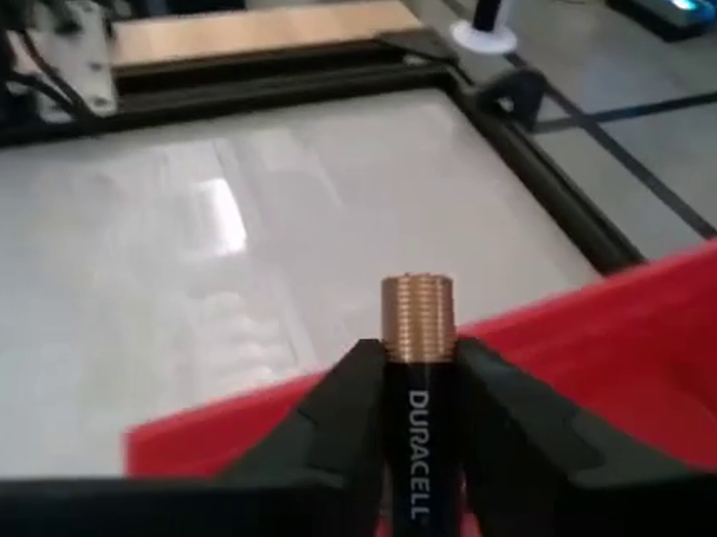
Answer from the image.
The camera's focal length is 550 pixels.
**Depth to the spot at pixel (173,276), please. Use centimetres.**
The z-distance from the camera to the spot at pixel (173,276) is 33.4 cm.

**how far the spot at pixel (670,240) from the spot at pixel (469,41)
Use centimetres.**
The straight-line distance between the spot at pixel (670,240) and the spot at pixel (469,41) is 141.9 cm.

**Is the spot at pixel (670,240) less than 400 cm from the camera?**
yes

